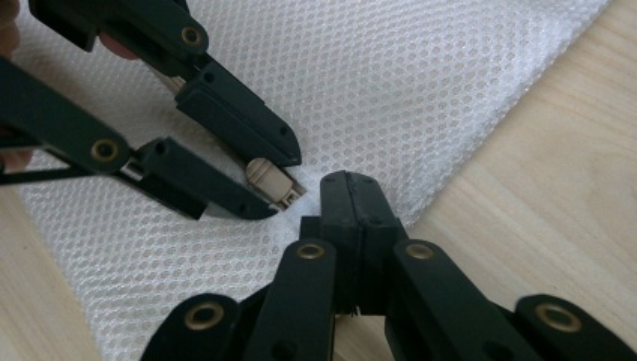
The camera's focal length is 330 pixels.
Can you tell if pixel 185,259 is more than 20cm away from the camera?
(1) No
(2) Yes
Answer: 1
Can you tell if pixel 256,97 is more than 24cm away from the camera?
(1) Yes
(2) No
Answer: 2
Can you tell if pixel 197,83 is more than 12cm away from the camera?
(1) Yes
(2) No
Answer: 2
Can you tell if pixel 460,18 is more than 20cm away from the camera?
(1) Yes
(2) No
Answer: 2
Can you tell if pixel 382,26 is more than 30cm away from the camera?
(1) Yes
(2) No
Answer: 2
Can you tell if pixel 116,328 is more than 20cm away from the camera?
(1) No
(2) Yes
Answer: 1
